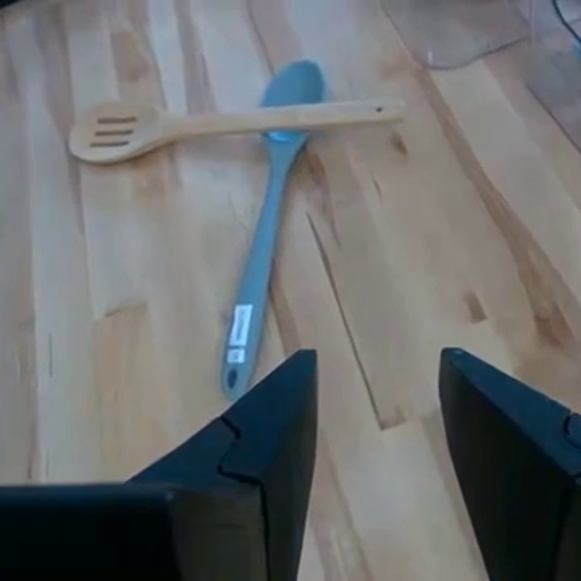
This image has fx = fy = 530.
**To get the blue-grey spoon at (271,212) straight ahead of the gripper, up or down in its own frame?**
The gripper should go down.

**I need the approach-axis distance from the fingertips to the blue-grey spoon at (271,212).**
The blue-grey spoon at (271,212) is 11.1 in ahead.

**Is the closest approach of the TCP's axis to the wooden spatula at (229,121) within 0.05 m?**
no

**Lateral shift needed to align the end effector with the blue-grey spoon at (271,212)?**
Maybe 2.4 in left.

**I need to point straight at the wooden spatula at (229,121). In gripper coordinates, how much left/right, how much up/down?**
Move 3.8 in left and 1.2 in up.

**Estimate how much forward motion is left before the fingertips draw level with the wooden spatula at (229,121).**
13.3 in forward.

